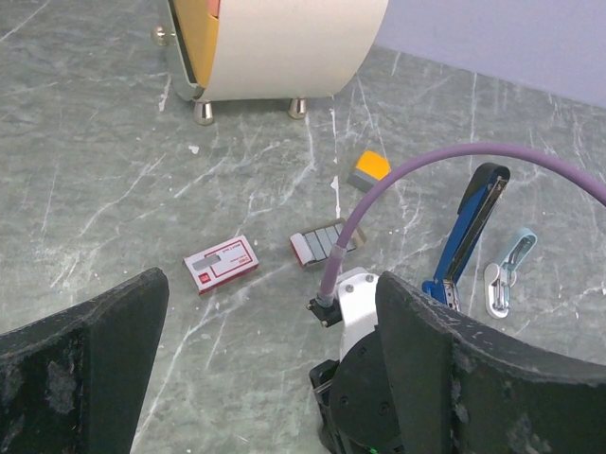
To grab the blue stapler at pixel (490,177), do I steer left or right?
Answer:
right
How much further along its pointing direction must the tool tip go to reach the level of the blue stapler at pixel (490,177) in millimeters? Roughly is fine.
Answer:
222
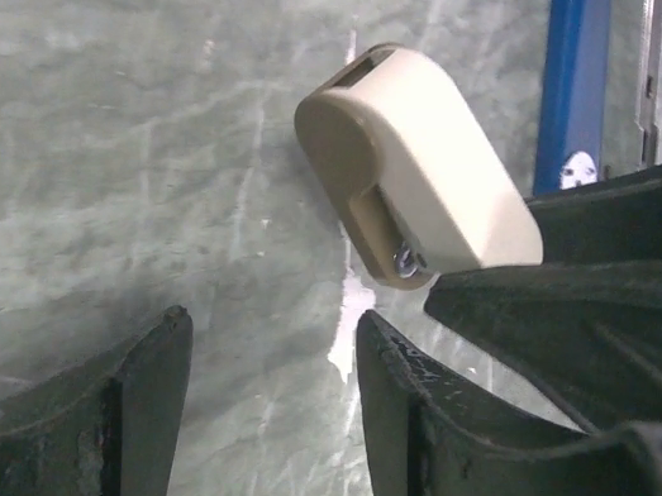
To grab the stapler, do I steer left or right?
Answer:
right
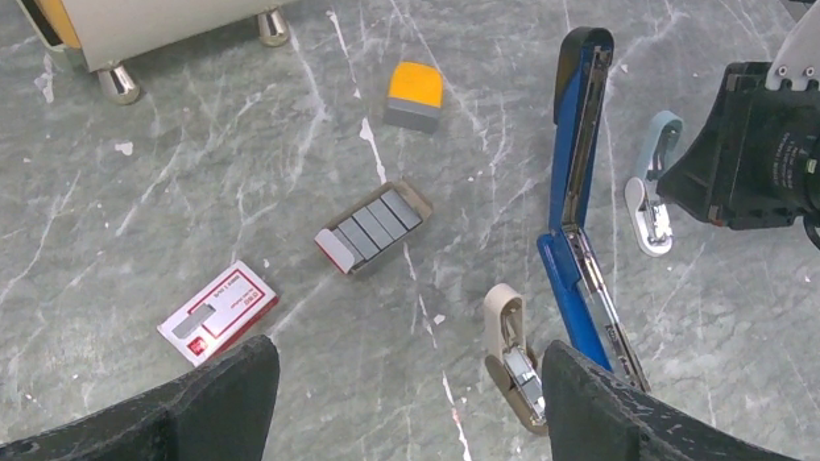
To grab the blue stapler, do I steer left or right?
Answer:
right
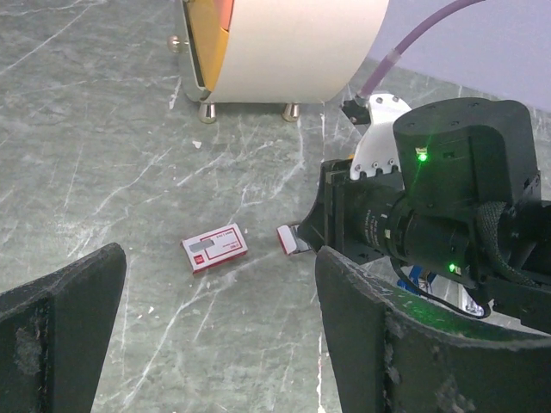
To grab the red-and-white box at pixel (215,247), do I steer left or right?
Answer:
left
